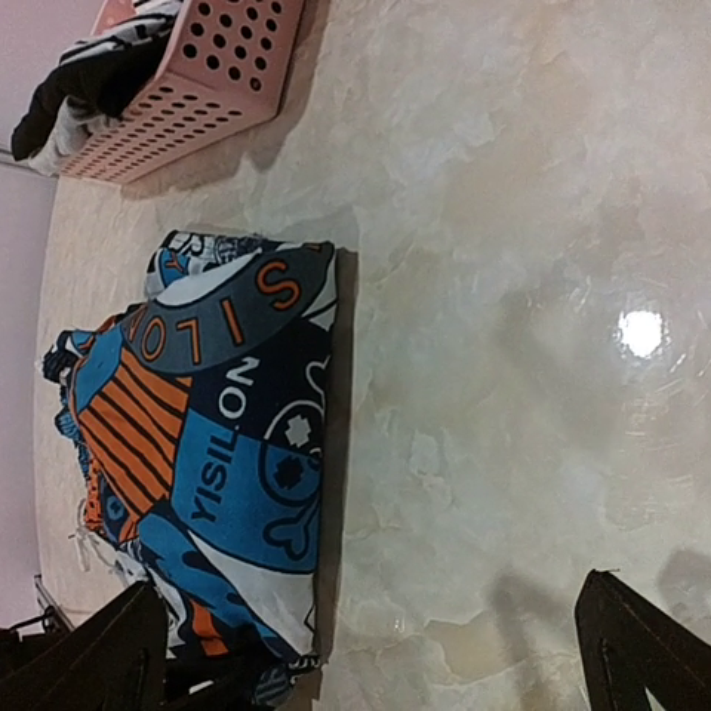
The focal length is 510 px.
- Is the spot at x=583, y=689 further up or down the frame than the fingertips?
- Down.
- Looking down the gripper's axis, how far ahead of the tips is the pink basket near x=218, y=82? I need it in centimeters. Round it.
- 22 centimeters.
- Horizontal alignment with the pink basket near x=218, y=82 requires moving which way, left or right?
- Left.
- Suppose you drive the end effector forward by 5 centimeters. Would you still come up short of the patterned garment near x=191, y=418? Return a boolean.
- True
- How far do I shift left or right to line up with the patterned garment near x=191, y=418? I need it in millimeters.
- 72 millimeters to the left.
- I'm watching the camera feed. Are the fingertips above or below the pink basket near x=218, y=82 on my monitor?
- Below.
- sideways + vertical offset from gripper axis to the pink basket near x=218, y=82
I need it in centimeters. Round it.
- 8 centimeters to the left / 12 centimeters up.
